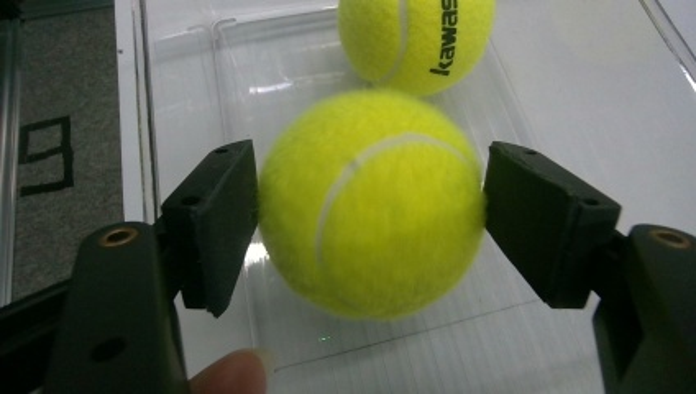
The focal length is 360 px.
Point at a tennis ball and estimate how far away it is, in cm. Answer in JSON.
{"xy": [414, 41], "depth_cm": 13.5}
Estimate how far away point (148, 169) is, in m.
0.170
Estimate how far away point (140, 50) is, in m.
0.192
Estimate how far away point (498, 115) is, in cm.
18.4
